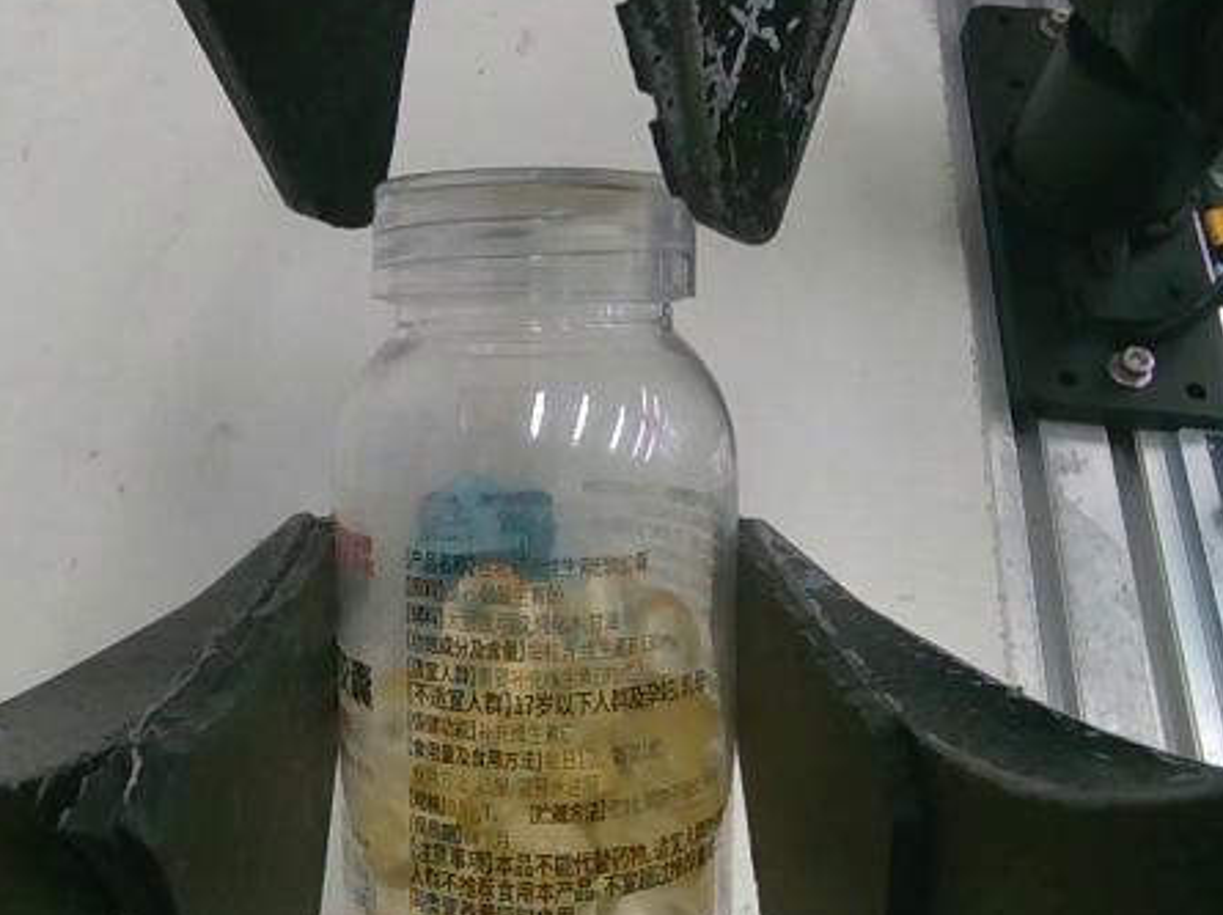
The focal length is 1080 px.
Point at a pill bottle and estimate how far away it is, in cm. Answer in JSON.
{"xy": [537, 452], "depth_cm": 11.5}
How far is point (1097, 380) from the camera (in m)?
0.34
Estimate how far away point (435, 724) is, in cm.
11.6
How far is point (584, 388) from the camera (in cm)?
11.7
